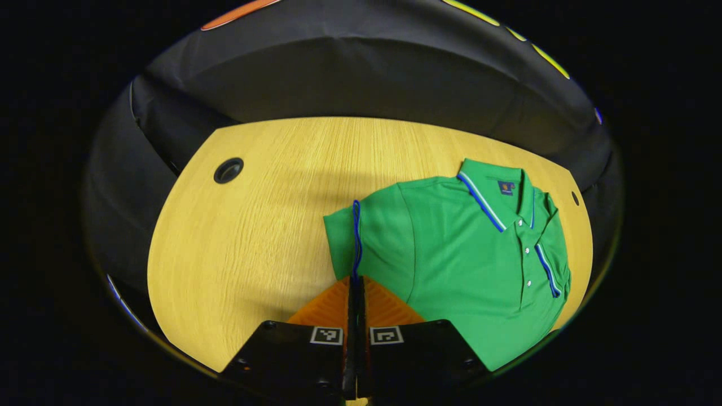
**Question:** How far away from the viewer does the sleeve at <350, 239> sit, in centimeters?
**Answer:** I'd say 17.0 cm.

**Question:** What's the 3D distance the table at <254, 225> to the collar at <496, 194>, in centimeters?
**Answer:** The distance is about 30.9 cm.

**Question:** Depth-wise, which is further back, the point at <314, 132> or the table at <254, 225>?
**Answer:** I think the point at <314, 132>.

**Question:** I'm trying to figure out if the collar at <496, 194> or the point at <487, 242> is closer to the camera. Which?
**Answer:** The point at <487, 242> sits closer.

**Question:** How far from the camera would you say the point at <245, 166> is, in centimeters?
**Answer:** 22.2 cm or so.

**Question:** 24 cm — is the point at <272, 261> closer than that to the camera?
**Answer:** yes

